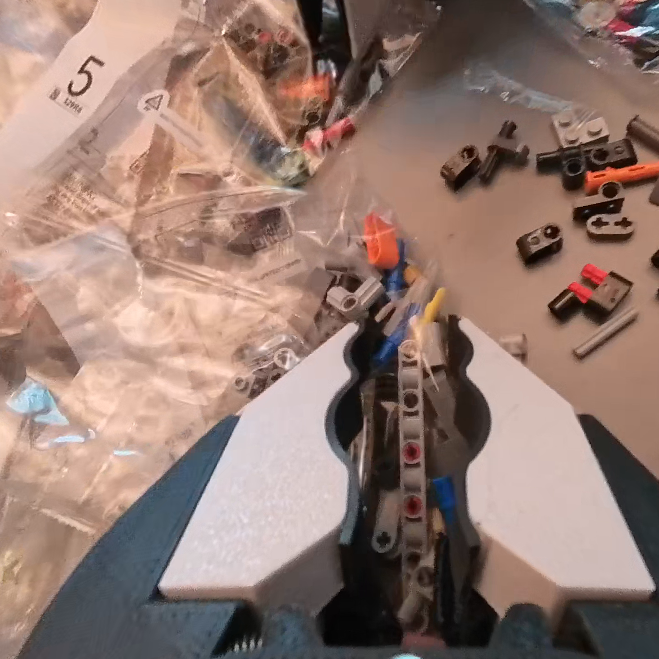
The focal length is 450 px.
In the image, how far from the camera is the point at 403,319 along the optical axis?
15.4cm

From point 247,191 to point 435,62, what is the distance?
0.316ft

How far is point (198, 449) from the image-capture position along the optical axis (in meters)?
0.090

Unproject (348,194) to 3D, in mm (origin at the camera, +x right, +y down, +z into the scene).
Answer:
(11, -55, 196)

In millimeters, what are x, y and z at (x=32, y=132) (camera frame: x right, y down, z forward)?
(-124, -83, 234)

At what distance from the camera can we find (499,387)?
9.6 cm

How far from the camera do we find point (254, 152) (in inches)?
8.15

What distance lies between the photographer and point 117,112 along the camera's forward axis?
8.91 inches

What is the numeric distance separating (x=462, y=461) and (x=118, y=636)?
0.346 feet

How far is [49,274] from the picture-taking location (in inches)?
8.57

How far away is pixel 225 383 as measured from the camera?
179 mm

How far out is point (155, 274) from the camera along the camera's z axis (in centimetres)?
20.2

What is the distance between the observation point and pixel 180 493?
80mm

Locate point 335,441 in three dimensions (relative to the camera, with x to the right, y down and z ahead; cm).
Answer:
(0.2, 2.3, 8.9)
